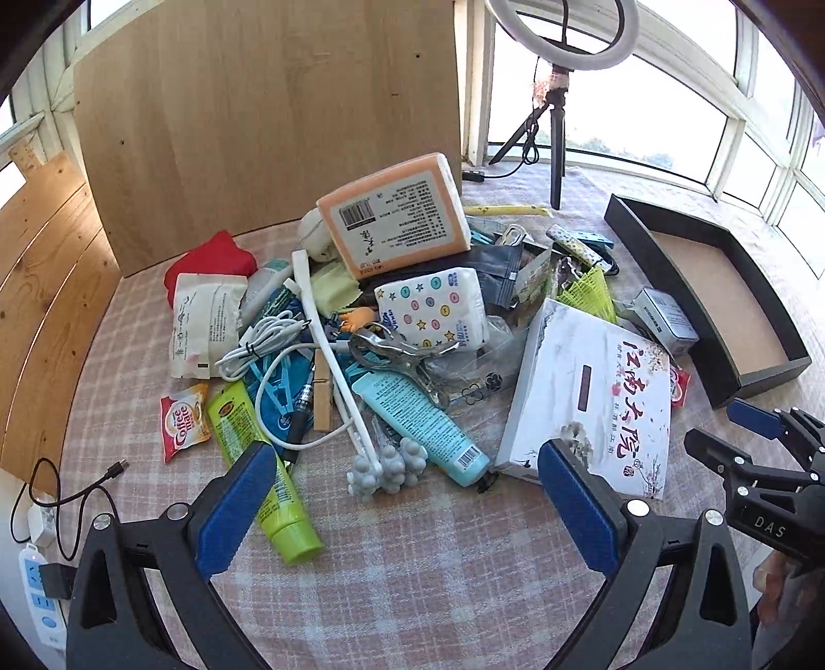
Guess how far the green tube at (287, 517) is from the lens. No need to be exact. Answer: Around 16 cm
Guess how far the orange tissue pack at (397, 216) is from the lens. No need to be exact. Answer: Around 24 cm
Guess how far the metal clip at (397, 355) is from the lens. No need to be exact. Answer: Around 21 cm
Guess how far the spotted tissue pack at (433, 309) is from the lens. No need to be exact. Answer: Around 20 cm
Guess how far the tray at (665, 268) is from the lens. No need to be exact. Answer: Around 27 cm
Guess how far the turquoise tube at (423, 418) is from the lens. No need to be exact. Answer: Around 20 cm
